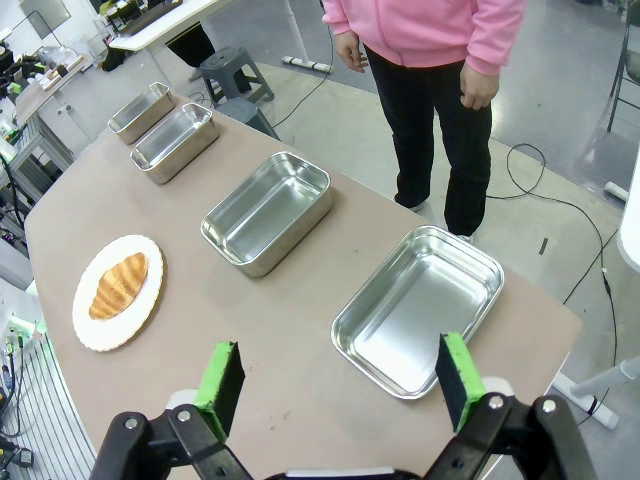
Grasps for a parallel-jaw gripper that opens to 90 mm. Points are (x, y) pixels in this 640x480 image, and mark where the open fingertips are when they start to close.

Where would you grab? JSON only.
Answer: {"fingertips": [[434, 267], [467, 239]]}

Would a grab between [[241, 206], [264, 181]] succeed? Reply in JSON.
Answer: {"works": false, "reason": "too_narrow"}

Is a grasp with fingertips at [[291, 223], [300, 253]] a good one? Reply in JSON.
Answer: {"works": true}

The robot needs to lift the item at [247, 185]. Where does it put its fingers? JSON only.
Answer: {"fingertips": [[211, 265], [234, 239]]}

